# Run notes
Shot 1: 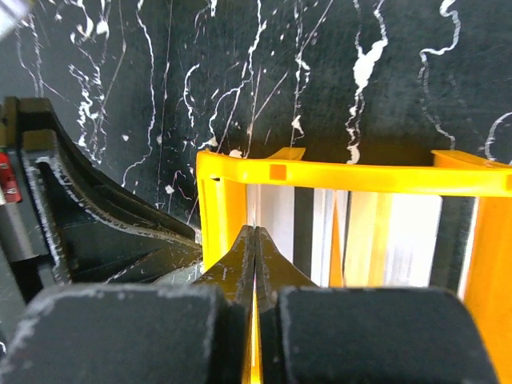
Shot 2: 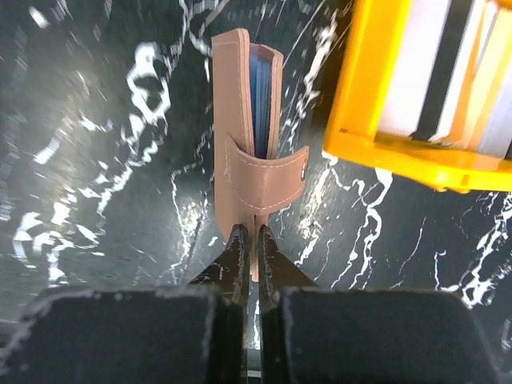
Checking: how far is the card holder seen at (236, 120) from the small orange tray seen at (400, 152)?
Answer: 0.097 metres
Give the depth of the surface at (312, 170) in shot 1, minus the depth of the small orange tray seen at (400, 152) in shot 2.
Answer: -0.044 metres
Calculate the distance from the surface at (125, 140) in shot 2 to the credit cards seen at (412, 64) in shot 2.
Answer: 0.179 metres
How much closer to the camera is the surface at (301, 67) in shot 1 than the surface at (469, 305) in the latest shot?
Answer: 0.109 metres
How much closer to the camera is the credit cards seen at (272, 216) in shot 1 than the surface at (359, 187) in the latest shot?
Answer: 0.032 metres
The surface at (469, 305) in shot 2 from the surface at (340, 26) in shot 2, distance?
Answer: 0.282 metres
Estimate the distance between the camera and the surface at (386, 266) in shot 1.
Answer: 0.185 metres
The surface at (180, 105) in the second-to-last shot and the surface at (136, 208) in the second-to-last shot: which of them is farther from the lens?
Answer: The surface at (180, 105) in the second-to-last shot
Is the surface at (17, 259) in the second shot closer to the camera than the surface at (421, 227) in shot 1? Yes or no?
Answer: No
